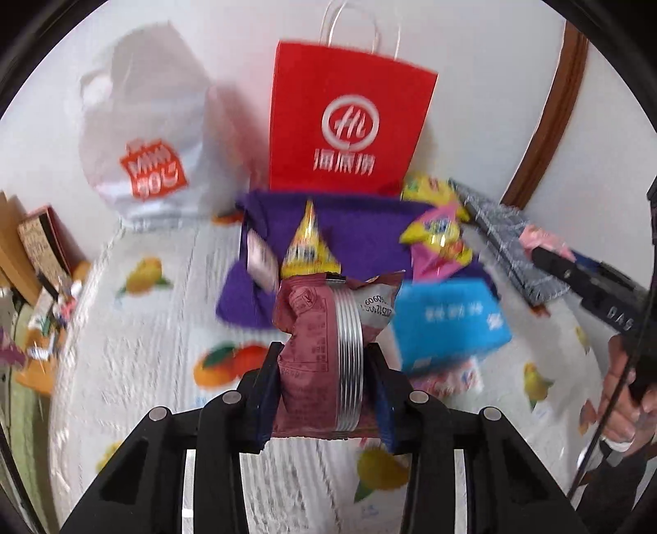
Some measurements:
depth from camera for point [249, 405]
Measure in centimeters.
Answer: Close to 7.3 centimeters.
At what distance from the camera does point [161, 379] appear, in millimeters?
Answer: It's about 193 millimeters away.
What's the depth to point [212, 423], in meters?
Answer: Its depth is about 0.060 meters.
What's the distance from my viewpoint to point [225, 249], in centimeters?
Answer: Somewhere near 31.7 centimeters.
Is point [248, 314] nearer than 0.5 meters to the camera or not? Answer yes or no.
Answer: Yes
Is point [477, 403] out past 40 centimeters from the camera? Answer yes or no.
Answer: No
